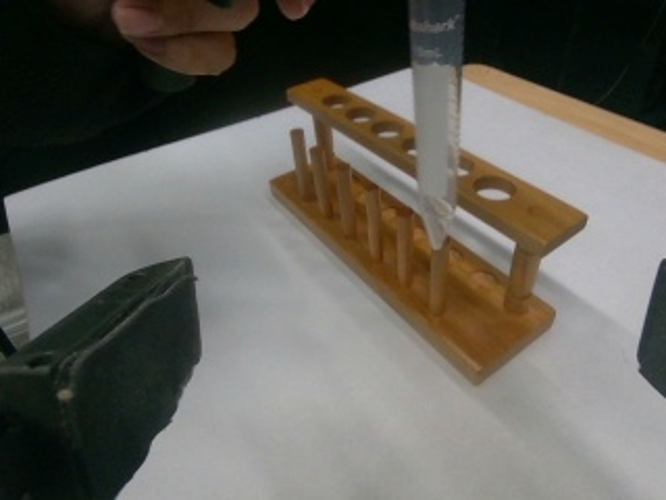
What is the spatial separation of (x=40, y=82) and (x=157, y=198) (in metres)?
0.23

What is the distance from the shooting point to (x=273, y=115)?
530mm

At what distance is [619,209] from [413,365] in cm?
22.5

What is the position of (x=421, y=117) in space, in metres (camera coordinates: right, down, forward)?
(0.031, -0.046, 0.157)

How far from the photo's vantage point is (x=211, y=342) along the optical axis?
28.7 centimetres

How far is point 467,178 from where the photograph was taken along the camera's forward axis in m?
0.24

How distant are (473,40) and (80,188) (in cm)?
143.6

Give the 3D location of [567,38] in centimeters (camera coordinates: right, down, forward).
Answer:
(72.3, -65.4, 133.1)

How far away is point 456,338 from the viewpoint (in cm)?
25.1

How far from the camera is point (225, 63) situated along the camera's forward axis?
0.19 meters

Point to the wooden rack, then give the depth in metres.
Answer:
(438, 288), 0.249 metres

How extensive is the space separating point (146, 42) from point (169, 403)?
0.493 feet

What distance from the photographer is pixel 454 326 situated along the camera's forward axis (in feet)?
0.84

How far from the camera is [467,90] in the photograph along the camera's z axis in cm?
53.3

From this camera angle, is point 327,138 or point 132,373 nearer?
point 132,373

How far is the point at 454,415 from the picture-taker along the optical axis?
233 mm

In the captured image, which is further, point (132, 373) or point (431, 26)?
point (431, 26)

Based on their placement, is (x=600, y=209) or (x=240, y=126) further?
(x=240, y=126)
